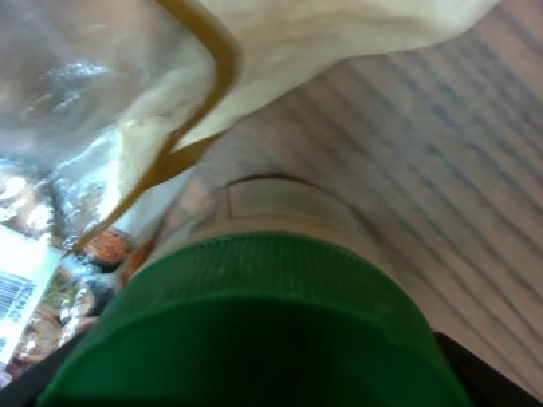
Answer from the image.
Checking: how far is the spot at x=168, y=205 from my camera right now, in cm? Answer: 13.7
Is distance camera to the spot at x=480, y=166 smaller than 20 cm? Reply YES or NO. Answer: YES
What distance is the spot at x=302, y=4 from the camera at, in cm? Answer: 7.9
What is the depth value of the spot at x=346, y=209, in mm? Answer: 135
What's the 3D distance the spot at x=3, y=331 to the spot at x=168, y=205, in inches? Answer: 2.3
